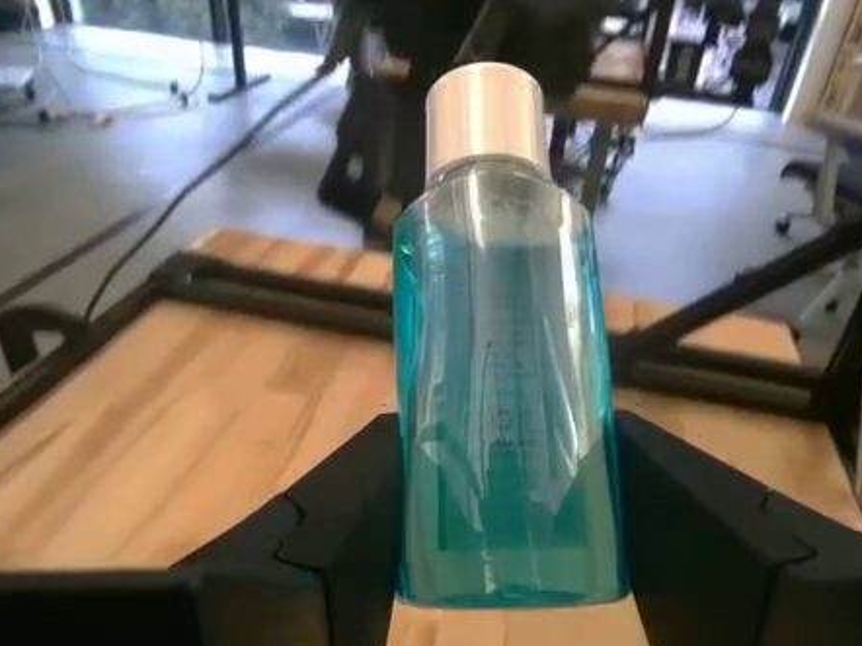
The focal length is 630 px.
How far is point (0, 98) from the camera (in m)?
3.835
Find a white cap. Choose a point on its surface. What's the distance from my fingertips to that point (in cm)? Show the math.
Where the fingertips would meet: pixel (511, 436), depth ≈ 11.0 cm
White cap: pixel (480, 114), depth ≈ 10.7 cm
Ahead = object depth - fingertip depth = 10.7 - 11.0 = -0.3 cm
Right of the fingertips ≈ -0.5 cm
Down from the fingertips ≈ -5.5 cm
Total distance = √(ahead² + right² + down²) = √((-0.3)² + (-0.5)² + (-5.5)²) = 5.5 cm
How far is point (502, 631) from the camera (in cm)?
41.7
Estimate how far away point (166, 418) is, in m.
0.564
